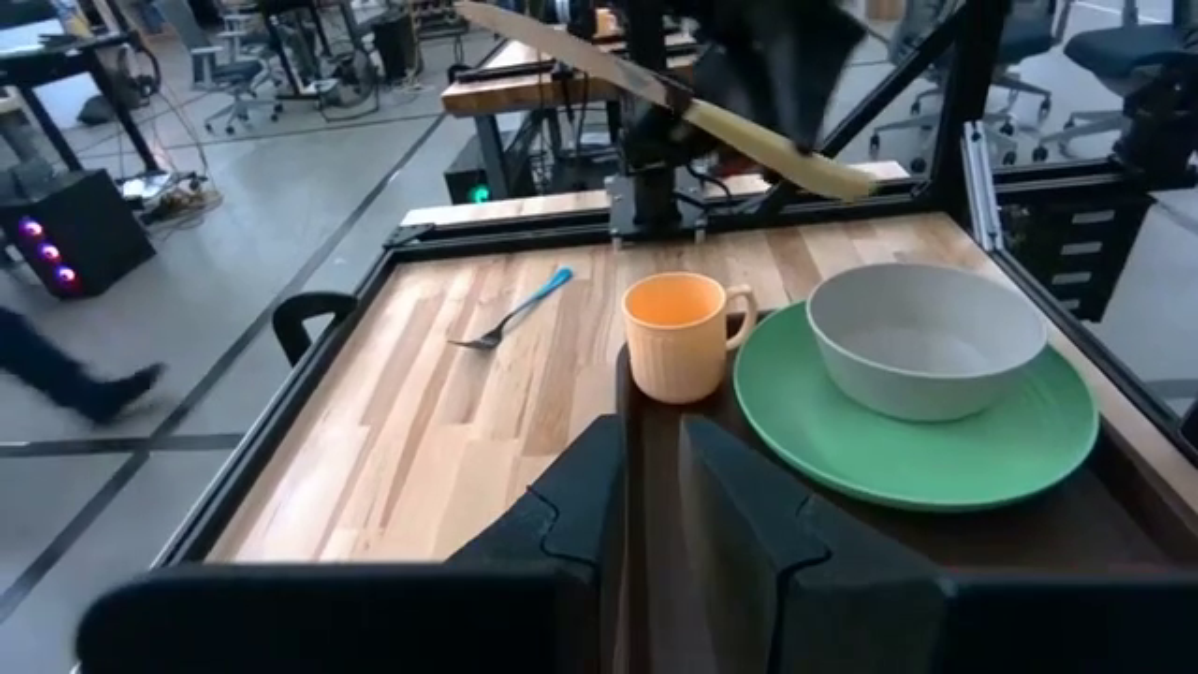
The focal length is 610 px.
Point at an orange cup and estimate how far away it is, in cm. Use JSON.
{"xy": [678, 336], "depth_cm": 47.8}
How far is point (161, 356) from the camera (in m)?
2.44
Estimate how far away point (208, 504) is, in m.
0.50
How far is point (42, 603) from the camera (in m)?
1.53
